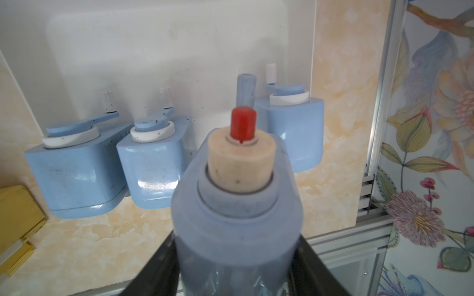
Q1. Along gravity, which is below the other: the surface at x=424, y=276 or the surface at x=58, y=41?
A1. The surface at x=58, y=41.

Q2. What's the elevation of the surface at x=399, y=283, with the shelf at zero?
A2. 3.4 cm.

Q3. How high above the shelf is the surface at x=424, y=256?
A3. 5.4 cm.

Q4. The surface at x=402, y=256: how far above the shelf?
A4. 2.8 cm.

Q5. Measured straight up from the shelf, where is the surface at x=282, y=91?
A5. 6.5 cm.

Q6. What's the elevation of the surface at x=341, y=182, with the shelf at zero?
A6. 0.0 cm.

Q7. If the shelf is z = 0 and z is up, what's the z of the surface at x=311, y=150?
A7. 8.1 cm.

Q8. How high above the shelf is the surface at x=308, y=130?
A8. 8.0 cm.

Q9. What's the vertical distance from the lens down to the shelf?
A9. 21.1 cm.

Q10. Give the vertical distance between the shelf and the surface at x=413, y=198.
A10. 2.0 cm.

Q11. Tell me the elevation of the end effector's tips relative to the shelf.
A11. 14.0 cm.

